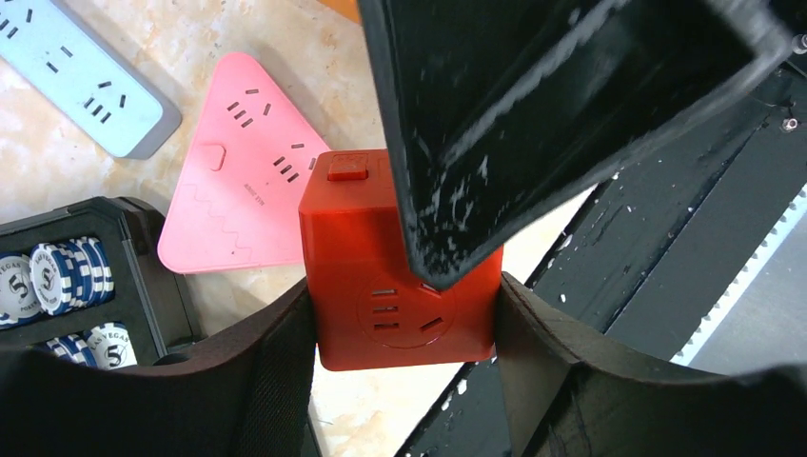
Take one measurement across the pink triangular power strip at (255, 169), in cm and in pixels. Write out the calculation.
Actual span: about 11.1 cm
Edges: (224, 270), (280, 90)
Span in the image = sqrt((280 - 224)^2 + (270 - 90)^2) = 189 px
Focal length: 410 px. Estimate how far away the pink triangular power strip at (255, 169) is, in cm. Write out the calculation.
Depth = focal length * actual span / span in the image = 410 * 11.1 / 189 = 24.1 cm
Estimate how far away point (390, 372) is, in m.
0.292
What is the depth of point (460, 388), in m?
0.293
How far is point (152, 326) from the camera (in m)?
0.224
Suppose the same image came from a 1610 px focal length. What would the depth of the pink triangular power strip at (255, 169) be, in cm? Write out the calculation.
Depth = focal length * actual span / span in the image = 1610 * 11.1 / 189 = 94.6 cm
